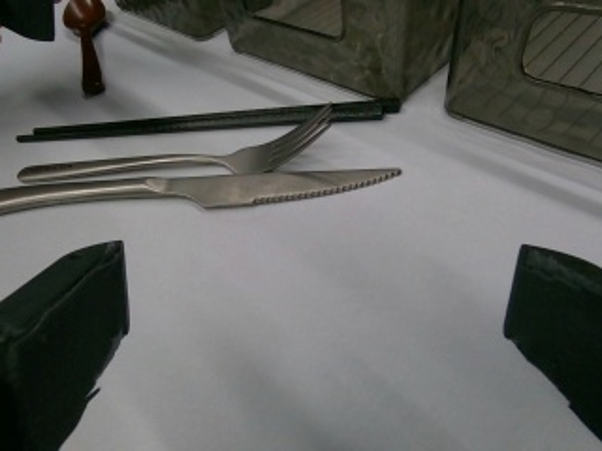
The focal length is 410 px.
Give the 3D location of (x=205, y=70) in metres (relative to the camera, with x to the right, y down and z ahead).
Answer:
(-0.069, -0.112, 0.290)

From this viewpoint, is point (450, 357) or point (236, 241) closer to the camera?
point (450, 357)

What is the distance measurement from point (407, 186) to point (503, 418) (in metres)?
0.101

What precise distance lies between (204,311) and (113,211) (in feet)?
0.275

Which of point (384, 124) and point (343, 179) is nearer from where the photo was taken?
point (343, 179)

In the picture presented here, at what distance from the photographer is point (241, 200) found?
0.642ft

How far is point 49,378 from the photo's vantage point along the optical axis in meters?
0.061

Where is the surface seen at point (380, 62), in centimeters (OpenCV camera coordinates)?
(4.1, -8.5, 21.7)

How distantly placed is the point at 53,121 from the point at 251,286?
210 millimetres

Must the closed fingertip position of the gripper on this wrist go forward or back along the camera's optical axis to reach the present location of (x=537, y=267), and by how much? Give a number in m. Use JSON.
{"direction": "back", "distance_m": 0.034}

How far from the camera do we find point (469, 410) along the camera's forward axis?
0.129 metres

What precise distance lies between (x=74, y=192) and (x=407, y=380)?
0.187 m

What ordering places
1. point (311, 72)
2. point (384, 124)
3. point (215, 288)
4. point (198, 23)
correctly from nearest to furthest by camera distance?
point (215, 288)
point (384, 124)
point (311, 72)
point (198, 23)

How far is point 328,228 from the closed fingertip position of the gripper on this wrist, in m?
0.071

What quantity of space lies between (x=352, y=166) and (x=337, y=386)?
0.109m

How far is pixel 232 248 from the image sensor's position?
0.593 ft

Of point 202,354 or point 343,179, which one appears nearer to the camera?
point 202,354

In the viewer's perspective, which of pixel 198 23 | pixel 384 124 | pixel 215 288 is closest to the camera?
pixel 215 288

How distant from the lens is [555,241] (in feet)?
0.538

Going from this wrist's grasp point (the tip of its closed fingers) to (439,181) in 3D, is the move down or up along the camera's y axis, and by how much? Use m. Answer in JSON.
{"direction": "up", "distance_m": 0.029}

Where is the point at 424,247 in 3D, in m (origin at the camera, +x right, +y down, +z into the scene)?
(0.050, 0.009, 0.169)

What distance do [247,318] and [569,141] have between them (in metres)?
0.161

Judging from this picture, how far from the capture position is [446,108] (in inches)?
8.72

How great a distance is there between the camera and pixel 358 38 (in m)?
0.216

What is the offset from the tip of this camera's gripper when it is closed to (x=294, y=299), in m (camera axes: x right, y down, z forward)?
(-0.004, 0.021, 0.048)

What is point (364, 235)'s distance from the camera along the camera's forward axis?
17.7 cm

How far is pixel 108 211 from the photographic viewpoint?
206mm
